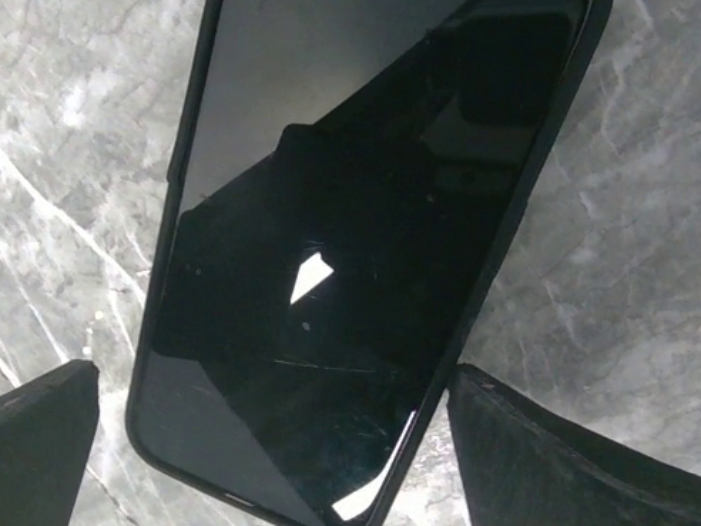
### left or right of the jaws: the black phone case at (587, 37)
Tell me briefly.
Measured against the claw, the black phone case at (587, 37) lies right.

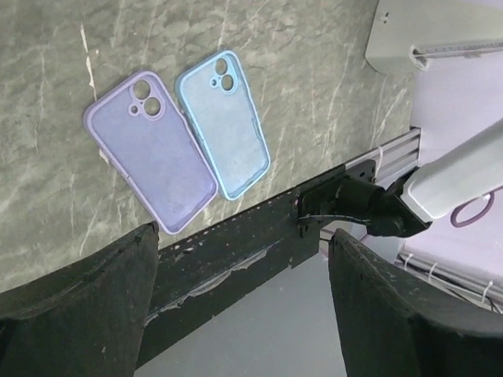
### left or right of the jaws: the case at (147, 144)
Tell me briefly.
Measured against the claw, the case at (147, 144) lies left.

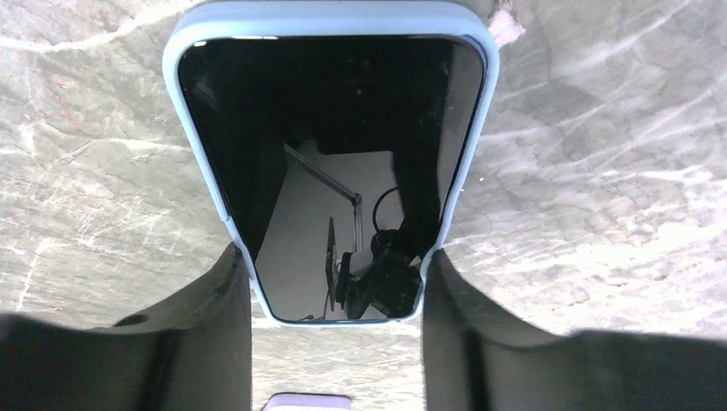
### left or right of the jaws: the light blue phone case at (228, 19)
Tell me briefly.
Measured against the claw, the light blue phone case at (228, 19) lies left.

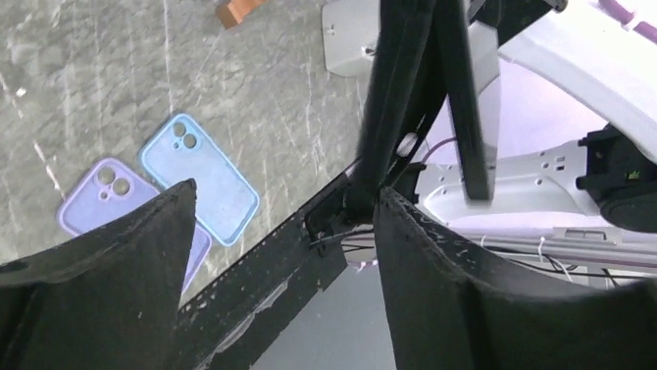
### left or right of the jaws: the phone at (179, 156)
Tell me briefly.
Measured against the claw, the phone at (179, 156) lies left.

